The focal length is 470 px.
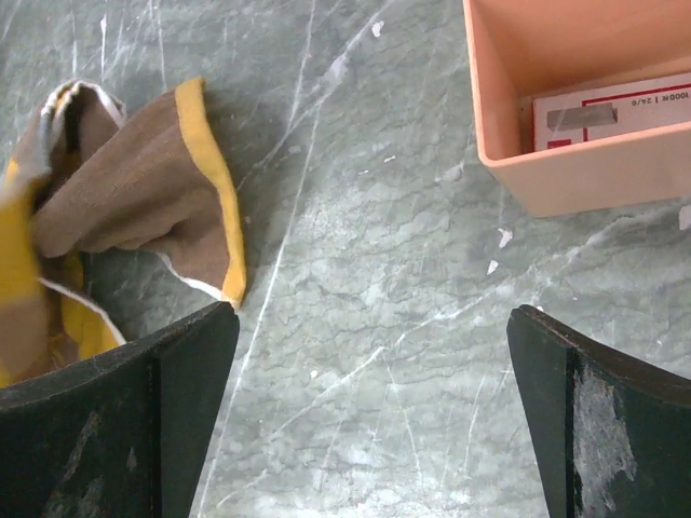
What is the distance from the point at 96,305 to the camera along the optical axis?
350 mm

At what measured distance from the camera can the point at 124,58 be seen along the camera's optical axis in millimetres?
396

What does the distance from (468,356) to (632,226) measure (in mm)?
96

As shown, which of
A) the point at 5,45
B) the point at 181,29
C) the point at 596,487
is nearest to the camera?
the point at 596,487

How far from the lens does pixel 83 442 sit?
79mm

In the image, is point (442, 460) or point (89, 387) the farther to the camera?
point (442, 460)

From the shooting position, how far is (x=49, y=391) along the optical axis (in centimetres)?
8.2

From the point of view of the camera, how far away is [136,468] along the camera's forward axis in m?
0.09

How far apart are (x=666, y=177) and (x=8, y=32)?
0.60 m

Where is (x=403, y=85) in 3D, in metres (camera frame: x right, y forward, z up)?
(0.033, 0.260, 0.097)

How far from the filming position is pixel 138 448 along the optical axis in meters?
0.10

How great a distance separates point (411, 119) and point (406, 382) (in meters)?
0.14

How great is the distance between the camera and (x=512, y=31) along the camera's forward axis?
172 millimetres

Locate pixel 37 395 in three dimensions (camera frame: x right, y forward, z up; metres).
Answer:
(-0.049, 0.079, -0.022)

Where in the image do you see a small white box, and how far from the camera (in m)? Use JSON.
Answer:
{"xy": [620, 105], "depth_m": 0.186}

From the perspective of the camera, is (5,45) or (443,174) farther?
(5,45)

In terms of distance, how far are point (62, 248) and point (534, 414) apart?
0.31 meters

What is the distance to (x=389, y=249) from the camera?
0.833 feet

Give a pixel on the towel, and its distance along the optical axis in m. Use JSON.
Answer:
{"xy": [139, 183], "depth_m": 0.285}
